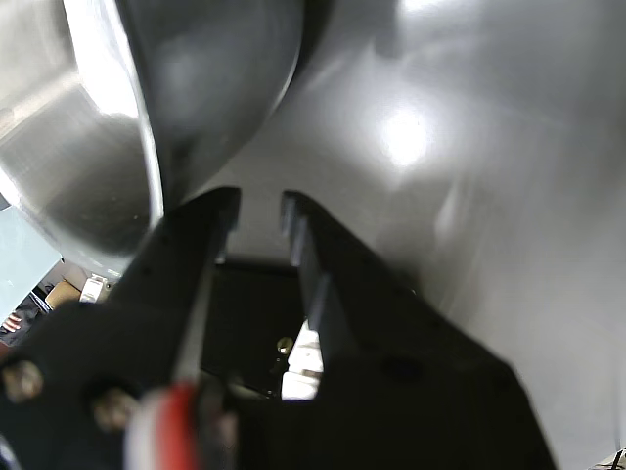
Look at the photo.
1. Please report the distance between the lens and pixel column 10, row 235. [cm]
Maybe 42.5 centimetres.
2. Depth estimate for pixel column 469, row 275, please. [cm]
Approximately 20.5 centimetres.
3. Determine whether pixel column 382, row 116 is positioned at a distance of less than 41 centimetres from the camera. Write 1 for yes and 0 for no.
1
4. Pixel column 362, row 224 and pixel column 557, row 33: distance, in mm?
143 millimetres
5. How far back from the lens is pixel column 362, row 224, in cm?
The depth is 22.2 centimetres.
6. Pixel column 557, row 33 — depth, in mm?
108 millimetres, roughly.
